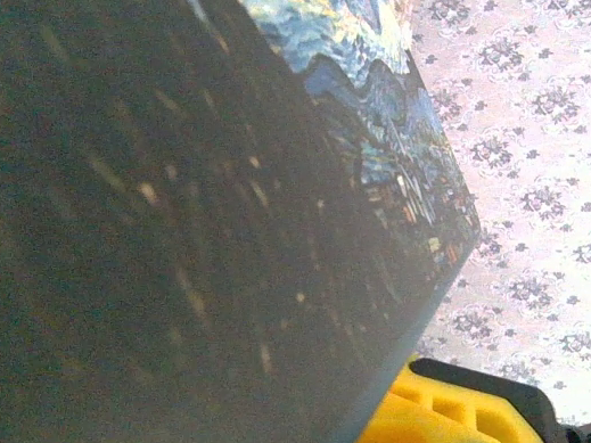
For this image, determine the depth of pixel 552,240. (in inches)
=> approximately 21.5 inches
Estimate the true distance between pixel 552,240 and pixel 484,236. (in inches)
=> approximately 3.1 inches
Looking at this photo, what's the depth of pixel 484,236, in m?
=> approximately 0.581 metres
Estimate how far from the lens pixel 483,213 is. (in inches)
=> approximately 22.7 inches
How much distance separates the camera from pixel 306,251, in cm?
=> approximately 6.6 centimetres
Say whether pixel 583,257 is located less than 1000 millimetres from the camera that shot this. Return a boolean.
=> true
